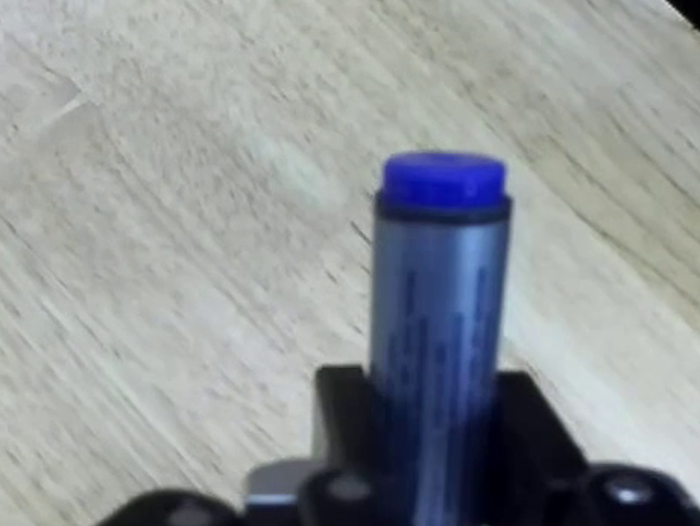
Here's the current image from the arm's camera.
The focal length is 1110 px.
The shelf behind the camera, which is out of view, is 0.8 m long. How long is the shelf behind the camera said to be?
The shelf is said to be 0.8 m long.
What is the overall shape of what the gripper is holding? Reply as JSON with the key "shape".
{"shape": "cylinder"}
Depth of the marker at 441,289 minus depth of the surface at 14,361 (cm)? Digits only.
-21.1
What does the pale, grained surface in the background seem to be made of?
It seems to be made of wood or a wood-look material.
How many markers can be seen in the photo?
There is one marker in the photo.
